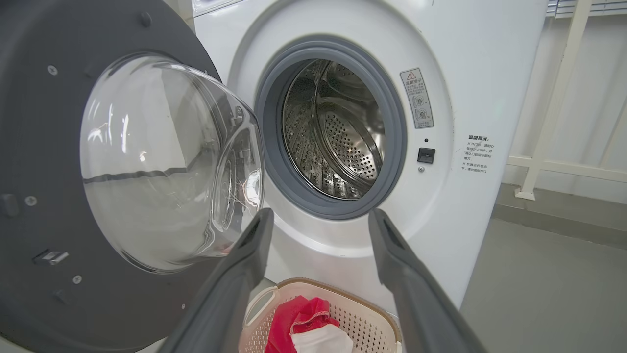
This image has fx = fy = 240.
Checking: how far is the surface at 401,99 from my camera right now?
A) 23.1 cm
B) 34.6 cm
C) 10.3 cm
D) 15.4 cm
B
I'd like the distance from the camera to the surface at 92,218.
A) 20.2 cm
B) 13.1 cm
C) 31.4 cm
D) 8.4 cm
A
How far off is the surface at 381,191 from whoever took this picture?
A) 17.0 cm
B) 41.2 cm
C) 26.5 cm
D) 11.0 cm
B
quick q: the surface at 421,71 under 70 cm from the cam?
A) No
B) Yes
B
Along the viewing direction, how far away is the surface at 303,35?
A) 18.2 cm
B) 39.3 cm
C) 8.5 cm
B
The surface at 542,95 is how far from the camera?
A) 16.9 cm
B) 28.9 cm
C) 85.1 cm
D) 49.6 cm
C
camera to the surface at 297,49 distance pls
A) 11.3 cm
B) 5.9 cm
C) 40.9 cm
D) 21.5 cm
C
